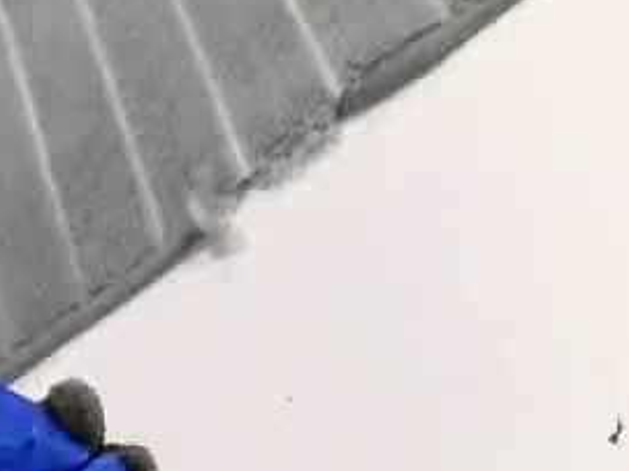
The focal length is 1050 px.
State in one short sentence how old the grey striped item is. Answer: I can't tell its age from the photo.
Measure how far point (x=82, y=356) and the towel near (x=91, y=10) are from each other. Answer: Approximately 95 mm
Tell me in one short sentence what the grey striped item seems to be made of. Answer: It seems to be made of soft fabric.
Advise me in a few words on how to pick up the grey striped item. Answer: Pinch it gently, away from the frayed edge.
